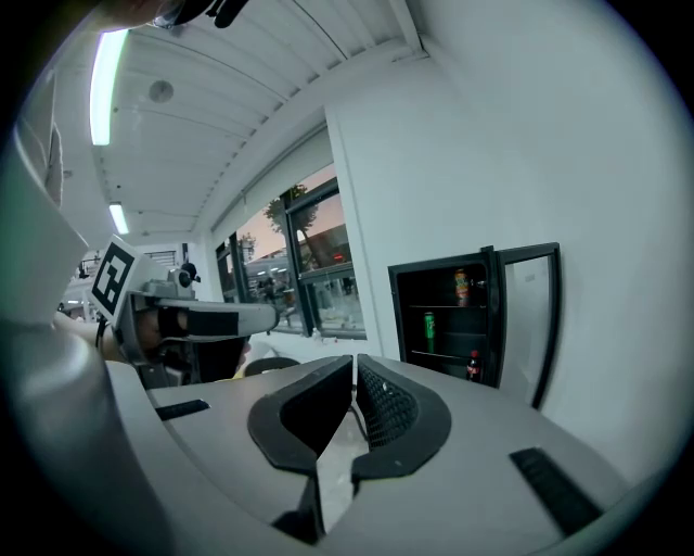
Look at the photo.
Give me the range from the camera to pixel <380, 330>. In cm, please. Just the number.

107.2

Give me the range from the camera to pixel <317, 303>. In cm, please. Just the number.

178.1

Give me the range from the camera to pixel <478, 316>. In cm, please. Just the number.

63.5

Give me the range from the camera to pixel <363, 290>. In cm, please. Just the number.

109.2

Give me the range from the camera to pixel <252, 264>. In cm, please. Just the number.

224.7

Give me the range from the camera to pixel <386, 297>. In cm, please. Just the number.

101.9

